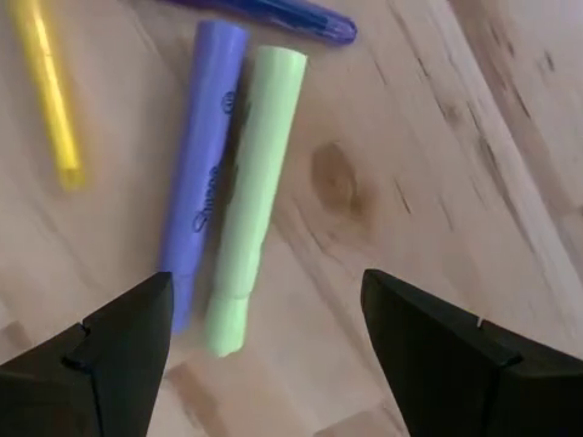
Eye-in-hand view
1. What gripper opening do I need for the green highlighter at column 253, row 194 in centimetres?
About 1.6 centimetres, judging by the image.
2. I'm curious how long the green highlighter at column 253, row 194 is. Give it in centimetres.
around 12.3 centimetres
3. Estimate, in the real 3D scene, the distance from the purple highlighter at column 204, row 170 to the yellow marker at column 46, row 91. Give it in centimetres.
approx 6.7 centimetres
